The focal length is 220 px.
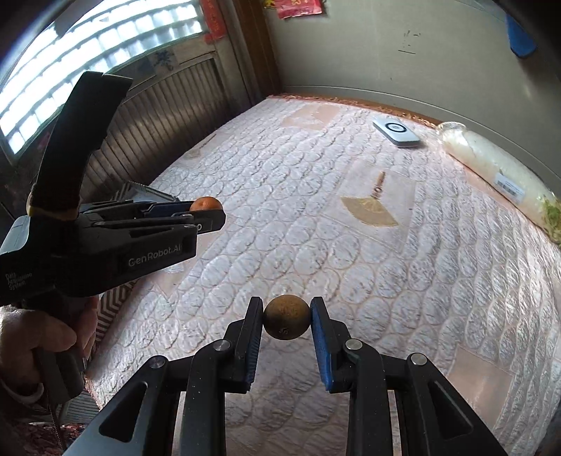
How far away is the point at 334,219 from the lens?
0.817 ft

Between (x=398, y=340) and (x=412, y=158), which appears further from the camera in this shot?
(x=412, y=158)

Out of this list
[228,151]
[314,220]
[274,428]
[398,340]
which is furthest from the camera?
[228,151]

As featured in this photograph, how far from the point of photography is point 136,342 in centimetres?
20.5

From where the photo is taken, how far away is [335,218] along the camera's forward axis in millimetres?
249

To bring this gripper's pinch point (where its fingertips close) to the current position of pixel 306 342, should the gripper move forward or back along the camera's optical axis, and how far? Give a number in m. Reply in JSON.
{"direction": "forward", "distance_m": 0.050}

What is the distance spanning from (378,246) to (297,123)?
0.335 m

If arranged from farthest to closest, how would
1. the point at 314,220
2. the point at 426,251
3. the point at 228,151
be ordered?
the point at 228,151, the point at 314,220, the point at 426,251

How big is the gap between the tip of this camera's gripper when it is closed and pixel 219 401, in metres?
0.080

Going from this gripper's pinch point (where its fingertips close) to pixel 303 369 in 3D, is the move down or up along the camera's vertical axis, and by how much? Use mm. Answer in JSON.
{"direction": "down", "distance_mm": 67}

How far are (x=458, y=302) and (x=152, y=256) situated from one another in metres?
0.257

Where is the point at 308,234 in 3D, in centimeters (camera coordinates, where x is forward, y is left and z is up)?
(24.2, -3.0, 1.7)

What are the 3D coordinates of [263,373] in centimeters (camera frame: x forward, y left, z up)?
(17.0, 1.6, -11.1)

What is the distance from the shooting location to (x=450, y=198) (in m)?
0.232

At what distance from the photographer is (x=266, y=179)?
12.33 inches

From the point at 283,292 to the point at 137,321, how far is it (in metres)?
0.193

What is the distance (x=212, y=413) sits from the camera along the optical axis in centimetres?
4.6

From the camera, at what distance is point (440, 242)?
0.663 ft

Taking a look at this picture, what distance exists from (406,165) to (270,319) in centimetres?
31.3

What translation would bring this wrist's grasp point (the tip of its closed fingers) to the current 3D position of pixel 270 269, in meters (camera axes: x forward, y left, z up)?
(0.098, 0.013, 0.015)

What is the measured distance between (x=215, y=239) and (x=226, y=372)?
215 mm

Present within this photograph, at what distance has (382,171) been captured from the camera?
0.281 m

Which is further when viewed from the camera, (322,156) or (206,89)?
(206,89)

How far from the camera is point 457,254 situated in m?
0.189

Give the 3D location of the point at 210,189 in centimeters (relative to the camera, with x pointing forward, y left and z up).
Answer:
(32.8, 11.5, 9.6)

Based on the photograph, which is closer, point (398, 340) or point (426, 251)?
point (398, 340)

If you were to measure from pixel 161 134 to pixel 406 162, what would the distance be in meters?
0.588
